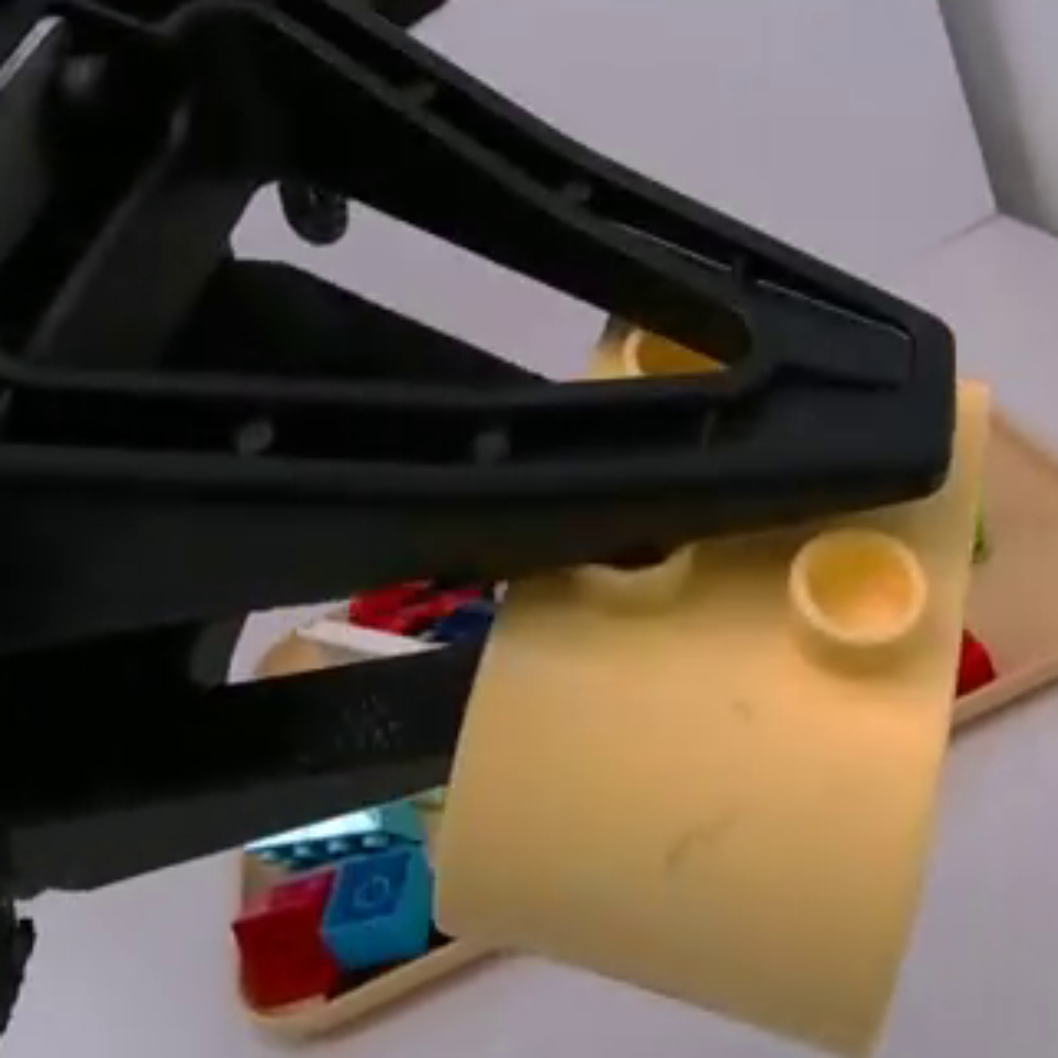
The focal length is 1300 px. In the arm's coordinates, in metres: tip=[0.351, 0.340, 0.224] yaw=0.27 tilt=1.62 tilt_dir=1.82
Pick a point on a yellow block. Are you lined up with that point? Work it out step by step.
Yellow block: at (720, 759)
Spot straight below the gripper: (573, 867)
Gap right in the picture: about 0.014 m
Gap up in the picture: about -0.004 m
Picture right, in the arm's axes = (cos(yaw), sin(yaw)) = (cos(0.27), sin(0.27)) = (0.964, 0.267)
Picture up, in the arm's axes = (-sin(yaw), cos(yaw)) = (-0.267, 0.964)
Move = gap right * picture right + gap up * picture up = 0.014 * (0.964, 0.267) + (-0.004) * (-0.267, 0.964) = (0.015, 0.000) m
New position = tip + move = (0.351, 0.340) + (0.015, 0.000) = (0.366, 0.340) m
Distance to move = sqrt(0.015^2 + 0.000^2) = 0.015 m
Lined up (within 0.02 m)? 0.015 < 0.02, so yes
